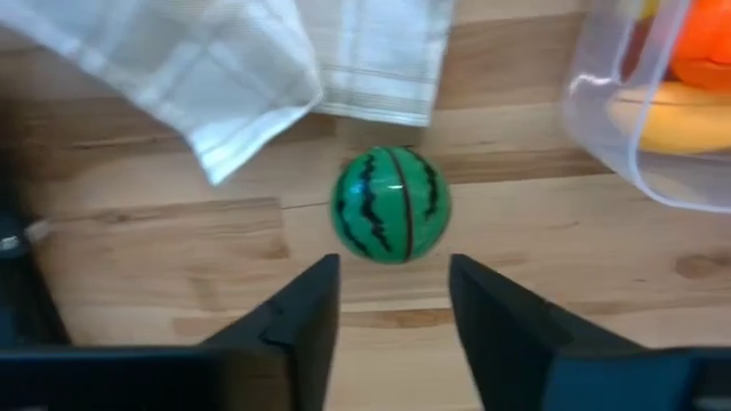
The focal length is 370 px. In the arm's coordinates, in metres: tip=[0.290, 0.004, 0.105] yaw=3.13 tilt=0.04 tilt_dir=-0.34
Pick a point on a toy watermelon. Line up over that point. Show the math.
Toy watermelon: at (390, 207)
Going straight down, the gripper lands at: (395, 205)
Offset right in the picture: about -0.003 m
Offset up in the picture: about -0.001 m
Picture right, in the arm's axes = (cos(yaw), sin(yaw)) = (cos(3.13), sin(3.13)) = (-1.000, 0.012)
Picture up, in the arm's axes = (-sin(yaw), cos(yaw)) = (-0.012, -1.000)
Move = offset right * picture right + offset up * picture up = -0.003 * (-1.000, 0.012) + (-0.001) * (-0.012, -1.000) = (0.003, 0.001) m
Target = tip + move = (0.290, 0.004) + (0.003, 0.001) = (0.293, 0.005) m
Distance to move = sqrt(0.003^2 + 0.001^2) = 0.003 m
Already lined up (within 0.02 m)? 0.003 < 0.02, so yes
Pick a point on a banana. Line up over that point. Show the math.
Banana: at (689, 114)
Going straight down, the gripper lands at: (395, 205)
Offset right in the picture: about 0.137 m
Offset up in the picture: about 0.038 m
Picture right, in the arm's axes = (cos(yaw), sin(yaw)) = (cos(3.13), sin(3.13)) = (-1.000, 0.012)
Picture up, in the arm's axes = (-sin(yaw), cos(yaw)) = (-0.012, -1.000)
Move = offset right * picture right + offset up * picture up = 0.137 * (-1.000, 0.012) + 0.038 * (-0.012, -1.000) = (-0.137, -0.036) m
Target = tip + move = (0.290, 0.004) + (-0.137, -0.036) = (0.153, -0.032) m
Distance to move = sqrt((-0.137)^2 + (-0.036)^2) = 0.142 m
Already lined up (within 0.02 m)? 0.142 >= 0.02, so no
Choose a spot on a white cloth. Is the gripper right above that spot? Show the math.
White cloth: at (226, 64)
Going straight down, the gripper lands at: (395, 205)
Offset right in the picture: about -0.079 m
Offset up in the picture: about 0.062 m
Picture right, in the arm's axes = (cos(yaw), sin(yaw)) = (cos(3.13), sin(3.13)) = (-1.000, 0.012)
Picture up, in the arm's axes = (-sin(yaw), cos(yaw)) = (-0.012, -1.000)
Move = offset right * picture right + offset up * picture up = -0.079 * (-1.000, 0.012) + 0.062 * (-0.012, -1.000) = (0.078, -0.063) m
Target = tip + move = (0.290, 0.004) + (0.078, -0.063) = (0.368, -0.059) m
Distance to move = sqrt(0.078^2 + (-0.063)^2) = 0.100 m
Lined up (within 0.02 m)? 0.100 >= 0.02, so no
